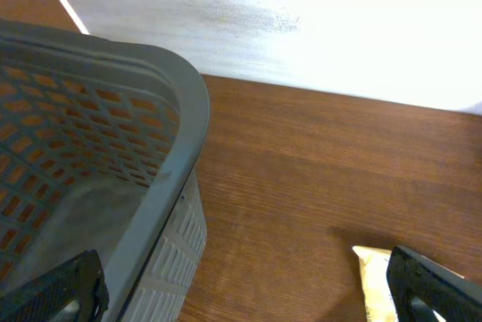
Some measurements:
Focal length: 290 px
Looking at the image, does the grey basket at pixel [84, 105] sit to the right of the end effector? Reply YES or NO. NO
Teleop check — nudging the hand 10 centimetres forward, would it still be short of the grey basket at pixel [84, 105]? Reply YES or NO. YES
